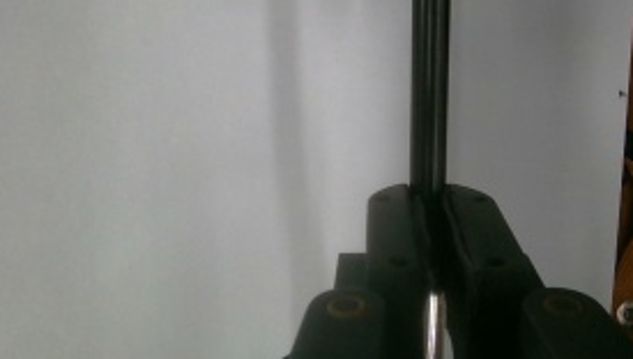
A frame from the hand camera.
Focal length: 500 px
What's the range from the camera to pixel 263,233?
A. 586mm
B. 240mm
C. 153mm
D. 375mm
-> C
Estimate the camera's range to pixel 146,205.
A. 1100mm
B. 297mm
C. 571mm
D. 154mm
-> D
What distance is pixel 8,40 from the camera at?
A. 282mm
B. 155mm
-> B
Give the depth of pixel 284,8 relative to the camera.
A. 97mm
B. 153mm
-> B
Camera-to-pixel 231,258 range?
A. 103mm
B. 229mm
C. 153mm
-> C
